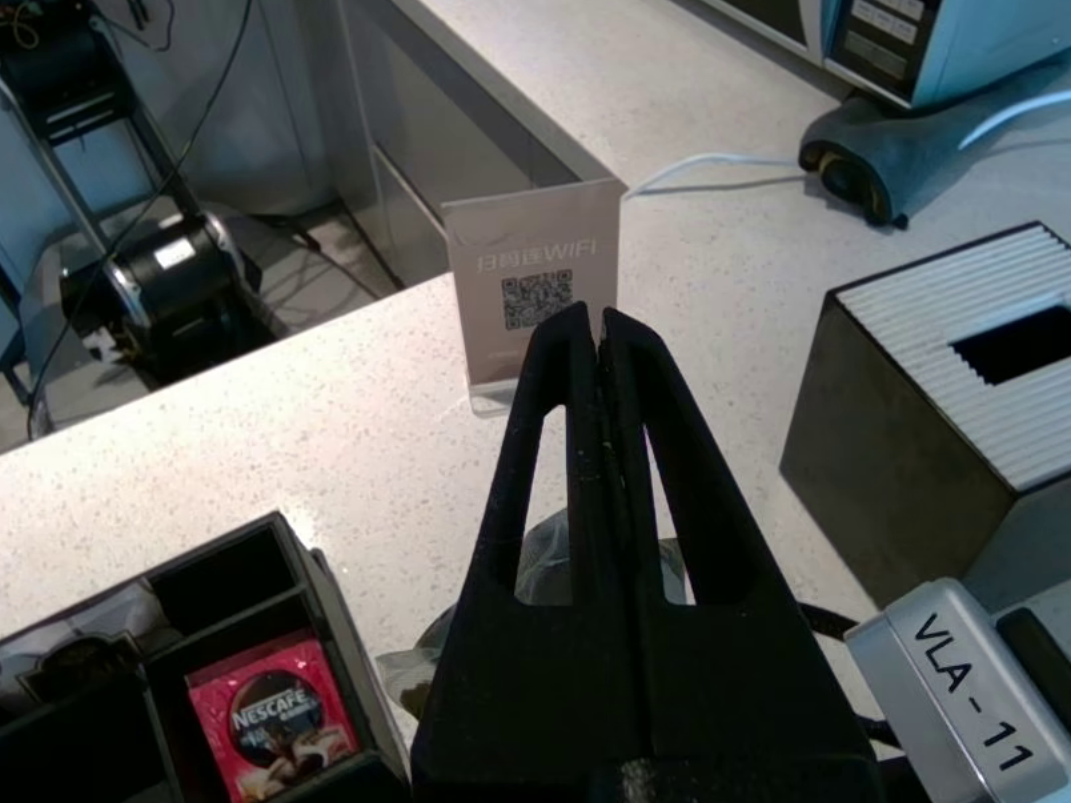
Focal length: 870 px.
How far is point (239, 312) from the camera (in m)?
1.478
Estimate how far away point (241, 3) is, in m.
1.475
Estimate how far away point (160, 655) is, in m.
0.389
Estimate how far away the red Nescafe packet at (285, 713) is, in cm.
40.7
